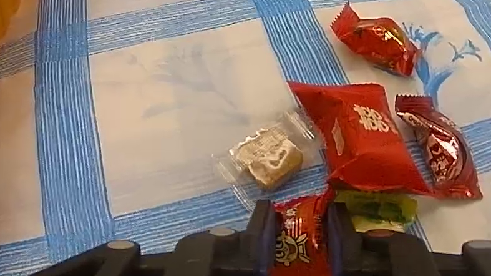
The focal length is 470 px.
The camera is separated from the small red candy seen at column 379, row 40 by 21.5 cm.
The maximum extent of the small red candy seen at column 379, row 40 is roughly 4.3 cm.
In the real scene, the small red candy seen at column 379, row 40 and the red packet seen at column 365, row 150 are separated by 6.9 cm, point to point.
